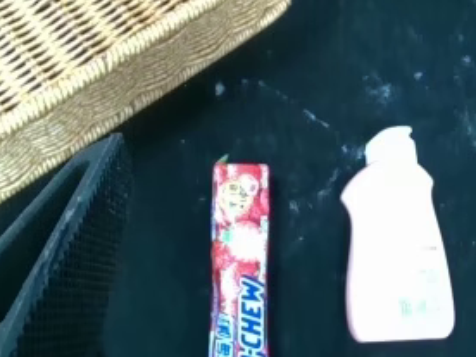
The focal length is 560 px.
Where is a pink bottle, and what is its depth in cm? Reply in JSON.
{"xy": [397, 264], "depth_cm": 28.3}
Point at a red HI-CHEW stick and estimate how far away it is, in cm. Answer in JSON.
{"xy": [238, 292], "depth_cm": 27.7}
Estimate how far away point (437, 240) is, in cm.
29.2
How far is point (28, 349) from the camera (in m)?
0.075
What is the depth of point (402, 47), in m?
0.359
